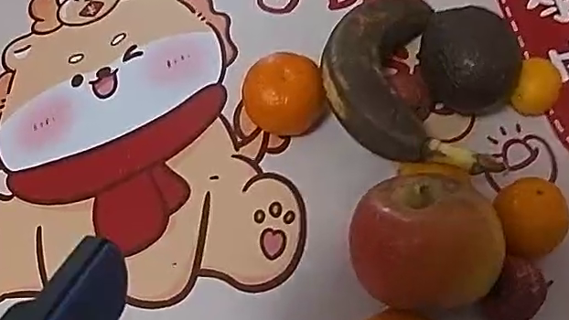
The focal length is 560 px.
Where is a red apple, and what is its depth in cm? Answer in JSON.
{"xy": [424, 242], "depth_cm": 21.3}
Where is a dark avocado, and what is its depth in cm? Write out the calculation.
Location: (469, 58)
Opposite edges: (470, 5), (470, 114)
Size in the image = 114 − 5 = 109 px
Actual size ≈ 5.9 cm
Distance = focal length × actual size / size in the image = 560 × 5.9 / 109 = 30.3 cm
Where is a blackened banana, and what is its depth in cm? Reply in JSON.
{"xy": [368, 79], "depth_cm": 28.1}
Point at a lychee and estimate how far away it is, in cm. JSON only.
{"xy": [516, 292], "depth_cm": 23.4}
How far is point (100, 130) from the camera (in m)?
0.315
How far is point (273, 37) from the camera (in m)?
0.358
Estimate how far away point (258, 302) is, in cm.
25.9
